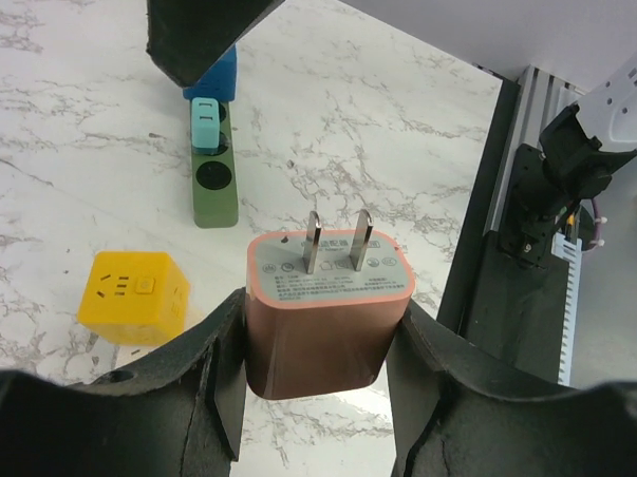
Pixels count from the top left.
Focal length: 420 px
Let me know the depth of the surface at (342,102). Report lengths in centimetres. approximately 58.0 cm
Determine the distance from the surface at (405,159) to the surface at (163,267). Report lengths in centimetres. approximately 35.5 cm
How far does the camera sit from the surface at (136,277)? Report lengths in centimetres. approximately 31.5 cm
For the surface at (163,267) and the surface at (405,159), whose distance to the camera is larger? the surface at (405,159)
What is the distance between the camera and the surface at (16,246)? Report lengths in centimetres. approximately 39.7 cm
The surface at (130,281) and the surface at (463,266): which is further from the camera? the surface at (463,266)
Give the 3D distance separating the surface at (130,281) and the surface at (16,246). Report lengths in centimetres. approximately 17.1 cm
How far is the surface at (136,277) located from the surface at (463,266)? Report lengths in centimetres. approximately 36.3 cm
